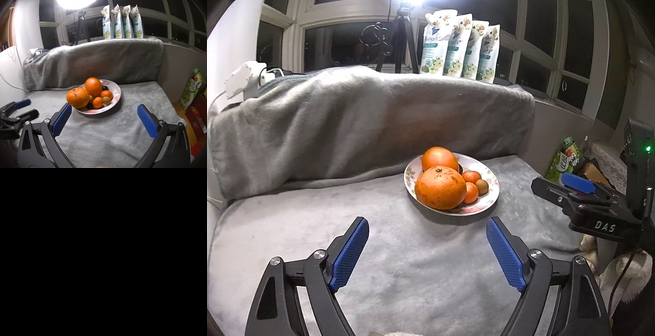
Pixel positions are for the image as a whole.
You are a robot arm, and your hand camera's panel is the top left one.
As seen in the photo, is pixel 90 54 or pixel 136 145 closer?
pixel 136 145

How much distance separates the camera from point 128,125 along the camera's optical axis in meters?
0.19

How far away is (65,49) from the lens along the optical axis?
0.957 ft

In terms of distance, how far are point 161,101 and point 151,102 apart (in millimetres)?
41

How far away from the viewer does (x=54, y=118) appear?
70mm

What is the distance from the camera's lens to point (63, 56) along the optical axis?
293 mm

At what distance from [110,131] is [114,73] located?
8.92 inches

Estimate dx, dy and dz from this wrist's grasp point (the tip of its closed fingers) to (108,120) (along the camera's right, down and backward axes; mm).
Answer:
(13, 78, -85)

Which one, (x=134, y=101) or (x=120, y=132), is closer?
(x=120, y=132)

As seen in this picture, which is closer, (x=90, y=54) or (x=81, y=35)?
(x=90, y=54)

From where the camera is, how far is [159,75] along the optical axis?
0.33 m

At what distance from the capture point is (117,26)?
0.38m

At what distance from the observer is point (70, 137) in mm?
172

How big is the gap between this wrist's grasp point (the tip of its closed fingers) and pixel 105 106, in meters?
0.13

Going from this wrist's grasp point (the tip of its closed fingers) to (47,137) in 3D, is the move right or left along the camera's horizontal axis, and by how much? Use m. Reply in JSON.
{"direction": "left", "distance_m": 0.049}

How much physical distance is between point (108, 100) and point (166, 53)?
328 millimetres

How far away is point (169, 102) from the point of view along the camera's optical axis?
20.8 cm

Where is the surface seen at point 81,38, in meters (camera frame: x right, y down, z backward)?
(-0.331, -0.613, -0.987)

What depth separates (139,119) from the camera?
0.20 metres

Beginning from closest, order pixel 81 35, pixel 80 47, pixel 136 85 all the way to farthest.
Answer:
1. pixel 80 47
2. pixel 136 85
3. pixel 81 35

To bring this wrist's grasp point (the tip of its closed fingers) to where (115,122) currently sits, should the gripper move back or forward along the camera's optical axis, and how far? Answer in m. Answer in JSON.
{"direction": "forward", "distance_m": 0.076}

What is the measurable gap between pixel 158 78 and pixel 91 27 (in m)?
0.99

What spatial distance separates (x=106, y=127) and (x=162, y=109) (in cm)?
18.9

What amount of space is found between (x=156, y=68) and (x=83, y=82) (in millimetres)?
341

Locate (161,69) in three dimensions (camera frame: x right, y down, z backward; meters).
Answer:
(0.279, -0.059, -0.307)

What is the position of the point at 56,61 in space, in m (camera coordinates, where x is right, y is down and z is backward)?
(-0.217, -0.095, -0.311)

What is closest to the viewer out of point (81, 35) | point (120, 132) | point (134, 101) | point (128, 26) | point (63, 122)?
point (63, 122)
